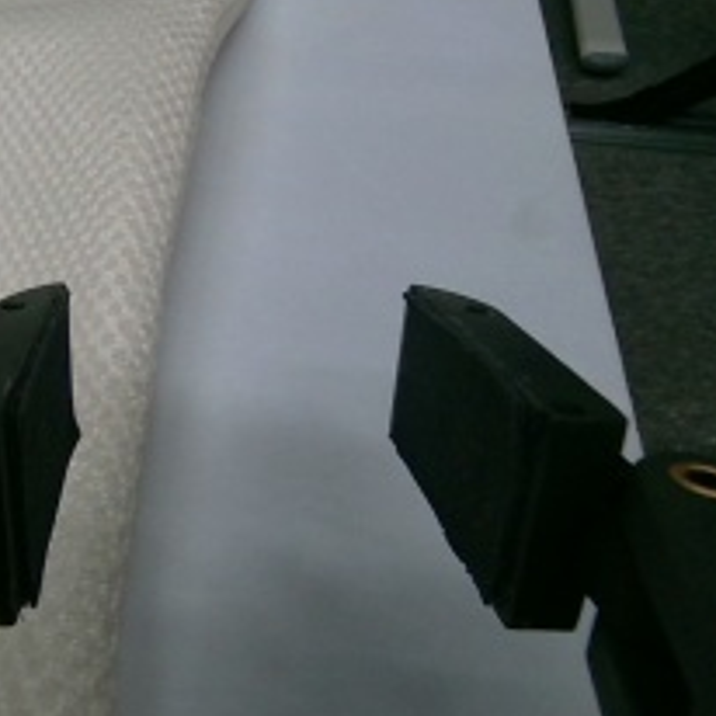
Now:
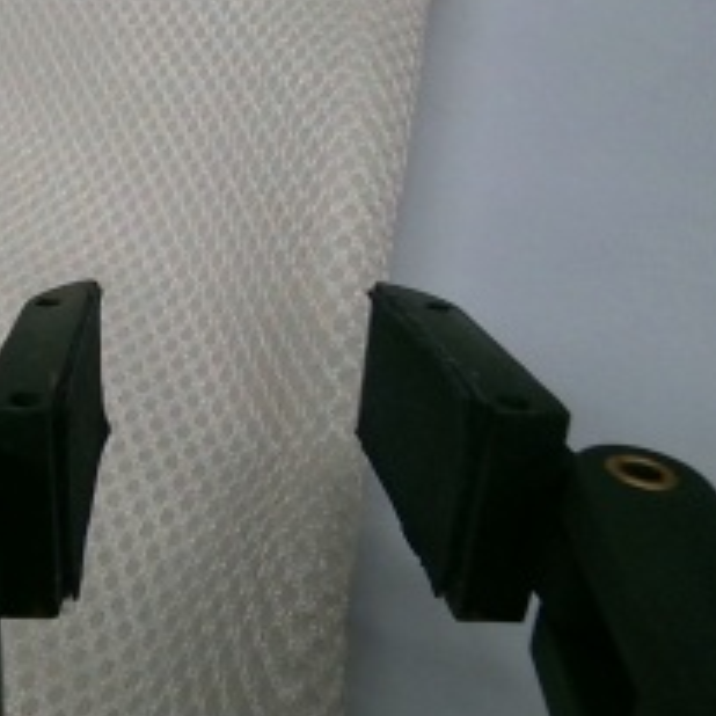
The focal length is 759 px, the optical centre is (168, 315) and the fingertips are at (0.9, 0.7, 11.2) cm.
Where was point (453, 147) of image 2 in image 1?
[232, 183]
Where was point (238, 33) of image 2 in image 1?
[27, 94]
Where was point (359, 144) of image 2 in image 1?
[127, 178]
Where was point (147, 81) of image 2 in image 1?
out of view
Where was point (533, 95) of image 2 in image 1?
[306, 136]
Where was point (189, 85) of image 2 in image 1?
out of view
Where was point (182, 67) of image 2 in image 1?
out of view
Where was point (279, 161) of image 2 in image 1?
[62, 201]
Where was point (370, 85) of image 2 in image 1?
[138, 127]
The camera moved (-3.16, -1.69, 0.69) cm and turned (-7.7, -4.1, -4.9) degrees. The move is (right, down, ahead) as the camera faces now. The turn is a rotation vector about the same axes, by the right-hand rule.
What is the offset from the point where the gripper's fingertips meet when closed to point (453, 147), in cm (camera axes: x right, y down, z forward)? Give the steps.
In image 1: (232, 183)
Lens distortion: small
With the camera's turn undone = (232, 183) rotated by (7.7, 4.1, 4.9) degrees = (306, 82)
Shift in x = 306 - 453 = -147 px
Pixels from centre = 306 - 168 = 138 px
Depth = (focal length * move right - pixels from centre * move ahead) / shift = (759 * (-3.16) - 138 * 0.69) / (-147) = (-2398.44 - 95.22) / (-147) = -2493.66 / (-147) = 17.0 cm
Right of the camera = (x - centre x) * depth / focal length = (453 - 168) * 17.0 / 759 = 6.4 cm
Down from the camera = (y - centre y) * depth / focal length = (147 - 315) * 17.0 / 759 = -3.8 cm
From the fingertips = (right, down, depth) - fingertips = (6.4, -3.8, 17.0) - (0.9, 0.7, 11.2) = (5.5, -4.5, 5.8) cm
Would closing now pinch that exact spot? no
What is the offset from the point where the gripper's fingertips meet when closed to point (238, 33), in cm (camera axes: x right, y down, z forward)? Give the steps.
In image 1: (27, 94)
Lens distortion: small
With the camera's turn undone = (27, 94) rotated by (7.7, 4.1, 4.9) degrees = (101, -29)
Shift in x = 101 - 238 = -137 px
Pixels from centre = 101 - 168 = -67 px
Depth = (focal length * move right - pixels from centre * move ahead) / shift = (759 * (-3.16) - (-67) * 0.69) / (-137) = (-2398.44 - (-46.23)) / (-137) = -2352.21 / (-137) = 17.2 cm
Right of the camera = (x - centre x) * depth / focal length = (238 - 168) * 17.2 / 759 = 1.6 cm
Down from the camera = (y - centre y) * depth / focal length = (33 - 315) * 17.2 / 759 = -6.4 cm
From the fingertips = (right, down, depth) - fingertips = (1.6, -6.4, 17.2) - (0.9, 0.7, 11.2) = (0.7, -7.1, 6.0) cm
Would closing now pinch that exact spot? no
